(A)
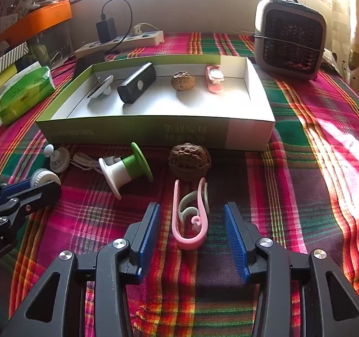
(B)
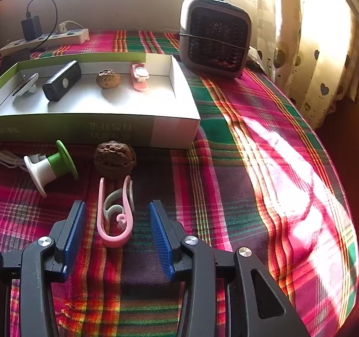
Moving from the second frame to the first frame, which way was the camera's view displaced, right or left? left
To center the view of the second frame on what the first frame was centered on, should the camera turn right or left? left
